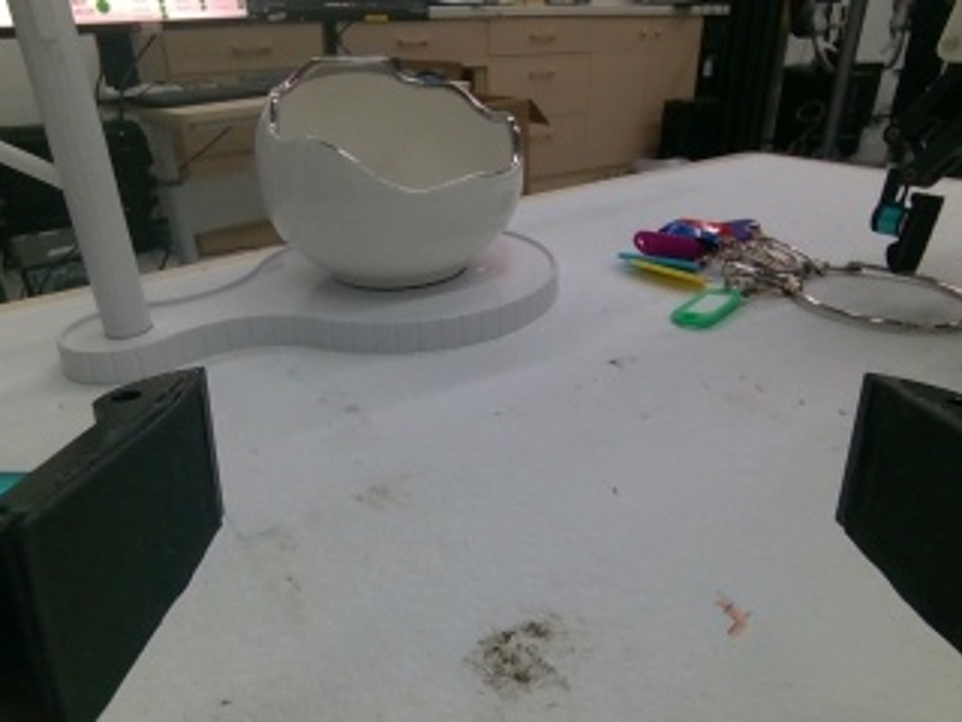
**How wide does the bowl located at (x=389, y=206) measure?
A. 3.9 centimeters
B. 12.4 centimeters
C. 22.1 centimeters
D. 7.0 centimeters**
B. 12.4 centimeters

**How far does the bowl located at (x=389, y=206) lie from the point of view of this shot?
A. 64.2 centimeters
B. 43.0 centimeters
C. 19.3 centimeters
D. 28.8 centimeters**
D. 28.8 centimeters

